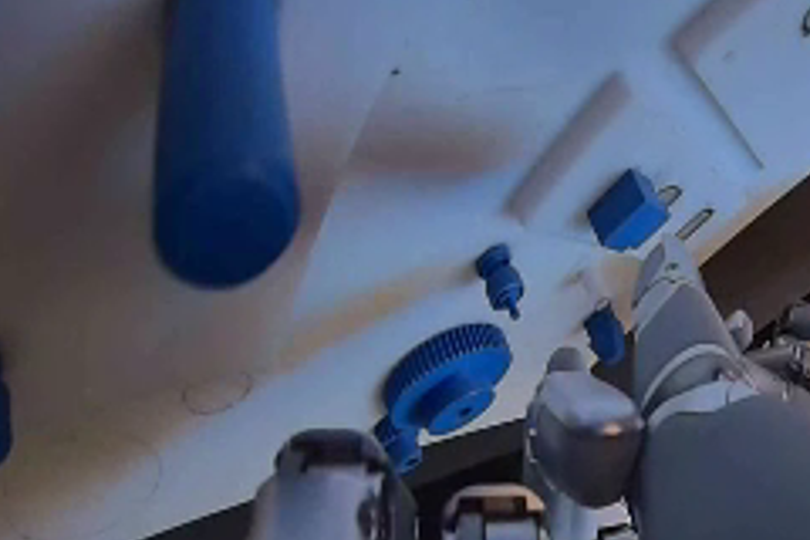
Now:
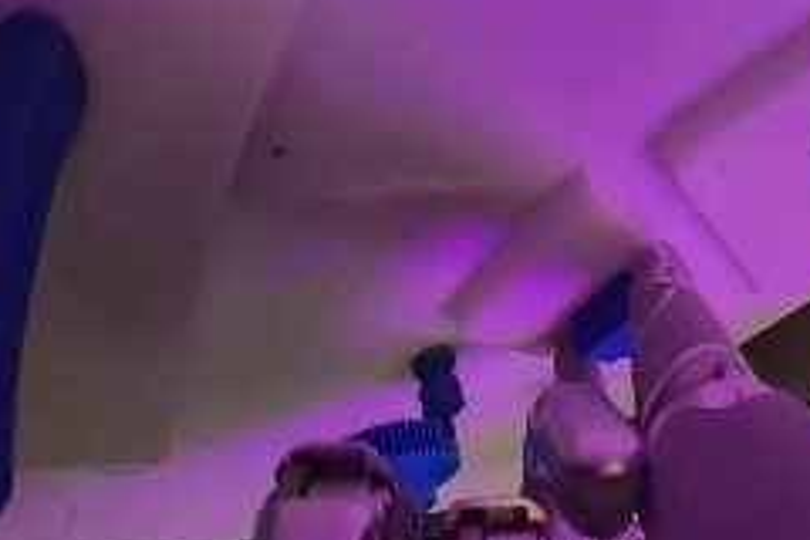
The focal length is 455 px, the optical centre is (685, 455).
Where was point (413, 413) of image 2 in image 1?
[476, 311]
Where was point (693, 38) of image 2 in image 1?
out of view
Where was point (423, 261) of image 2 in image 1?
[491, 164]
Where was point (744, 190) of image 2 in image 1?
[746, 75]
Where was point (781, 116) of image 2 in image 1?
[772, 10]
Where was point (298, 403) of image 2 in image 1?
[375, 317]
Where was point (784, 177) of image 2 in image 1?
[778, 60]
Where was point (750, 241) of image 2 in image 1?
[753, 120]
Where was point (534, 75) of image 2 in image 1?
[584, 0]
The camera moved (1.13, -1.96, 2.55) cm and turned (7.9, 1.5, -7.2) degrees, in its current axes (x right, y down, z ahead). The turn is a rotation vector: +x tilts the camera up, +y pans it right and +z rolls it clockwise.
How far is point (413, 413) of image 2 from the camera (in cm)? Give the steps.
In image 1: (476, 311)
Lens distortion: too large to triangulate
Estimated depth ≈ 14.6 cm
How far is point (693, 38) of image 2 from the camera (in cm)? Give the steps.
In image 1: out of view, so can't triangulate
Estimated depth ≈ 7.4 cm
